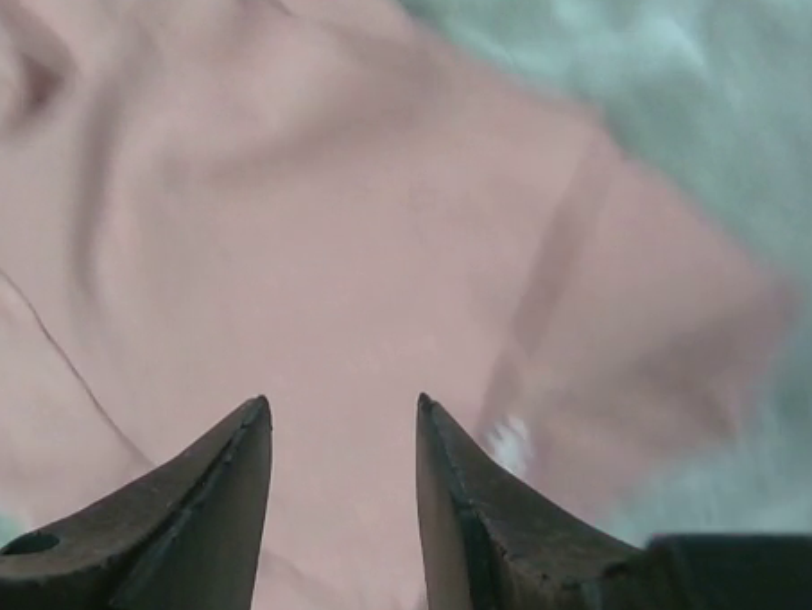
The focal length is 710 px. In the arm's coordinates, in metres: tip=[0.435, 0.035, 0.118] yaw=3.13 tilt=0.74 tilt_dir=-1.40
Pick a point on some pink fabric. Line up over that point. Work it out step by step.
Pink fabric: pixel (246, 187)
Spot straight below the gripper: (399, 339)
Gap right in the picture ≈ -0.055 m
Gap up in the picture ≈ 0.052 m
Picture right, in the arm's axes = (cos(yaw), sin(yaw)) = (cos(3.13), sin(3.13)) = (-1.000, 0.012)
Picture up, in the arm's axes = (-sin(yaw), cos(yaw)) = (-0.012, -1.000)
Move = gap right × picture right + gap up × picture up = -0.055 × (-1.000, 0.012) + 0.052 × (-0.012, -1.000) = (0.054, -0.053) m
New position = tip + move = (0.435, 0.035) + (0.054, -0.053) = (0.489, -0.018) m
Distance to move = √(0.054² + (-0.053)²) = 0.076 m
Lined up before the move (within 0.02 m)? 0.076 ≥ 0.02, so no
